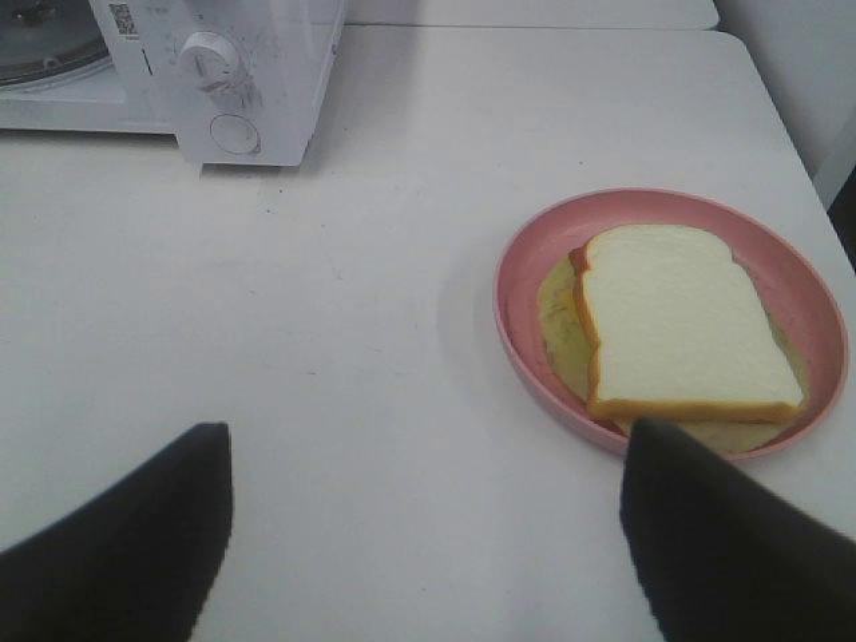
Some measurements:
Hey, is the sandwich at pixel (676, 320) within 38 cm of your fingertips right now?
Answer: yes
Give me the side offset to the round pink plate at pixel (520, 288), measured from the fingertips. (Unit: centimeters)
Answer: 6.9 right
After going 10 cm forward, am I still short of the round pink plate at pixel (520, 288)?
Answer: yes
